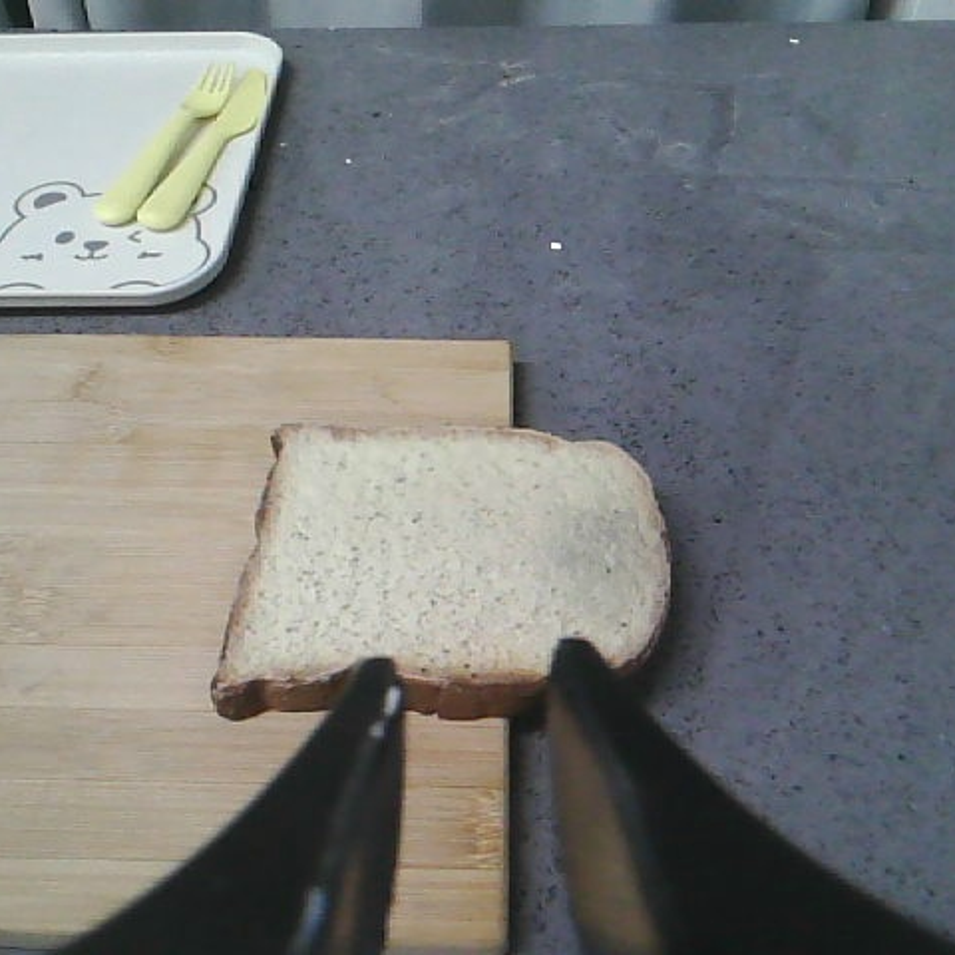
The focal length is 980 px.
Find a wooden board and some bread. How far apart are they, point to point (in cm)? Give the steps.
Wooden board: pixel (48, 492), depth: about 36.2 cm
Bread: pixel (446, 552), depth: about 31.9 cm
Offset in the image plane: about 14.8 cm
Depth offset = 36.2 - 31.9 = 4.3 cm
Straight-line distance = sqrt(offset in the image plane^2 + depth offset^2) = sqrt(14.8^2 + 4.3^2) = 15.4 cm
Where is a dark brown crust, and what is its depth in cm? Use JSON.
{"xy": [478, 697], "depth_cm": 29.0}
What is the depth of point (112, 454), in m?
0.37
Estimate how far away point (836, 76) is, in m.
0.60
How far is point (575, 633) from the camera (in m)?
0.30
